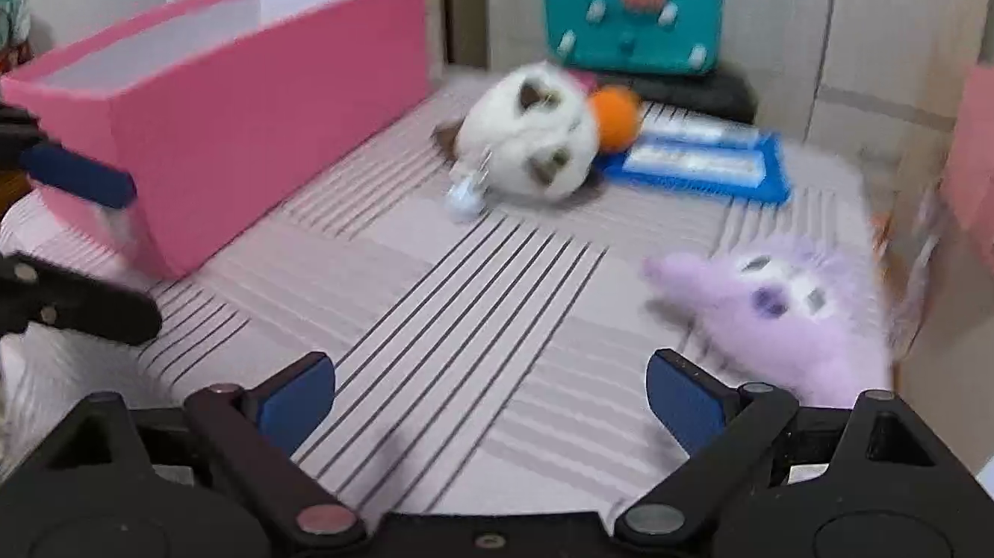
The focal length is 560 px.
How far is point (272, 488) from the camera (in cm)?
6.1
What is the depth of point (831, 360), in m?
0.187
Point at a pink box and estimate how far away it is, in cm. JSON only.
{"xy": [225, 97], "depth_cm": 27.2}
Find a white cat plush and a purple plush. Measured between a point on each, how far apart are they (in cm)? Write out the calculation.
White cat plush: pixel (532, 137), depth ~ 29.5 cm
Purple plush: pixel (764, 303), depth ~ 20.7 cm
Offset in the image plane ~ 12.0 cm
Depth offset = 29.5 - 20.7 = 8.8 cm
Total distance = sqrt(offset in the image plane**2 + depth offset**2) = sqrt(12.0**2 + 8.8**2) = 14.9 cm
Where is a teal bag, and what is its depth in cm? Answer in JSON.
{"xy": [631, 3], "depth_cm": 83.6}
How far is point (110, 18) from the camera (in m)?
1.246
